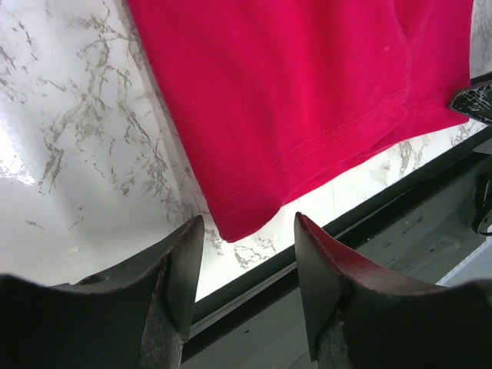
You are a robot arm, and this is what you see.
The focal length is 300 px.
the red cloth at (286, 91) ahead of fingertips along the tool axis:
4.7 cm
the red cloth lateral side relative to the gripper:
right
